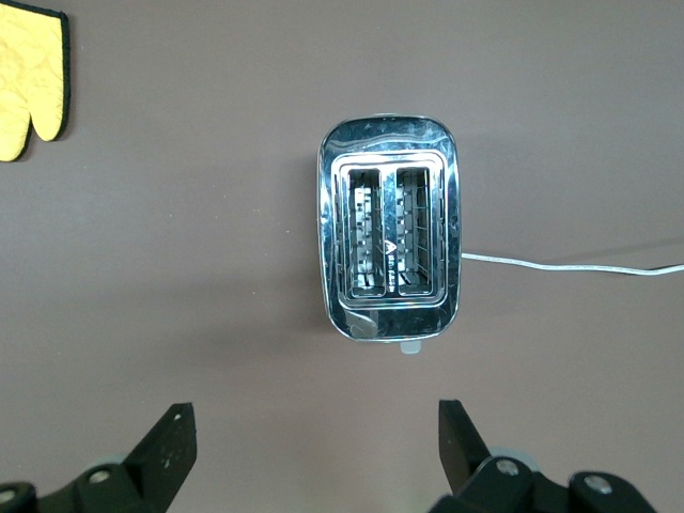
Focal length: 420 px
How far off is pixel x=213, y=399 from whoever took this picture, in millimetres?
666 mm

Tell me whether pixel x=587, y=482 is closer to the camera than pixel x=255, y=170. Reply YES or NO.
YES

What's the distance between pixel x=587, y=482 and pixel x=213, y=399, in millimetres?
654 mm

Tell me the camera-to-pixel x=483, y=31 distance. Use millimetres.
593 mm

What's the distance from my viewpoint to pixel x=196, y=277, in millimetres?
642 mm

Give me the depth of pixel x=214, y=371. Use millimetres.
660 mm

